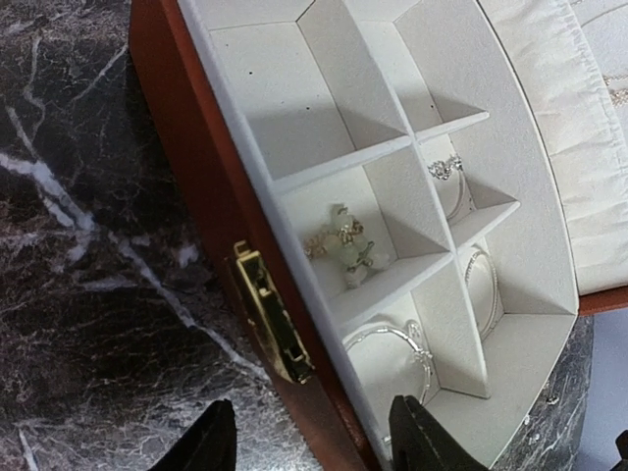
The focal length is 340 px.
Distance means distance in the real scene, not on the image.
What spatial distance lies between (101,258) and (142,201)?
26mm

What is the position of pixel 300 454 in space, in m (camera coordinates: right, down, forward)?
(-0.002, 0.100, 0.133)

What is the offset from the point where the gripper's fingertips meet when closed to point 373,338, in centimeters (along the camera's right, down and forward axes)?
(2.9, -0.7, 5.7)

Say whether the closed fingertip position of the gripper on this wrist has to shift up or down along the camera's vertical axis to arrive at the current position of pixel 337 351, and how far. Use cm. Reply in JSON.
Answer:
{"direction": "up", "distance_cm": 2.8}

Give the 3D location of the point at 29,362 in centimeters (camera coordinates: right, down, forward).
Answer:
(-9.9, 4.5, 8.7)

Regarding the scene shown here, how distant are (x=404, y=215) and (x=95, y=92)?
0.463 ft

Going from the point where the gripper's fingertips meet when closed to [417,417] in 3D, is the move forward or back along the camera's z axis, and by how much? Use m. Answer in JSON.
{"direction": "back", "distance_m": 0.019}

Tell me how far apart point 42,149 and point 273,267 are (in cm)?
10.2

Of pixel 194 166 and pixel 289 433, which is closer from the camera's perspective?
pixel 194 166

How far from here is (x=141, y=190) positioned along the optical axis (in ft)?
0.38

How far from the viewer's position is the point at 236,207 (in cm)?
7.5

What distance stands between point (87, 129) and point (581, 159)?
0.827 feet

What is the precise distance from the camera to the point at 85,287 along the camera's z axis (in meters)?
0.10

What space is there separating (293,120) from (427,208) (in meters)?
0.07

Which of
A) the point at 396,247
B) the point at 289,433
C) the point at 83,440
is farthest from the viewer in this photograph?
the point at 396,247

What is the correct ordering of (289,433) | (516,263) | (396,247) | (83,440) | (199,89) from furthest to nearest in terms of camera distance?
(516,263)
(396,247)
(289,433)
(83,440)
(199,89)

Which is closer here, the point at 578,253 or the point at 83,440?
the point at 83,440

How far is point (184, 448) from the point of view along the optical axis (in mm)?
62

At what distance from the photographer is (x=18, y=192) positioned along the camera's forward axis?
91 mm

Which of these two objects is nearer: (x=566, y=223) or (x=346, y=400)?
(x=346, y=400)

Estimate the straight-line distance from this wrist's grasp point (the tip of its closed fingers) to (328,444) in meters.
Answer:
0.02

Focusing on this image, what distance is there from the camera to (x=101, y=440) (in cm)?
9.5

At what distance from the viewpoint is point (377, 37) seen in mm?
174

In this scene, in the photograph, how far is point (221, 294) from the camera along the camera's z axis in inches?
4.94

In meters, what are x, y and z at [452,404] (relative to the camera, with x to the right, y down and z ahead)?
(0.079, 0.090, 0.154)

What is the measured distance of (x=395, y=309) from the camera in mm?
156

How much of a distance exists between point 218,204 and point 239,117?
0.085 ft
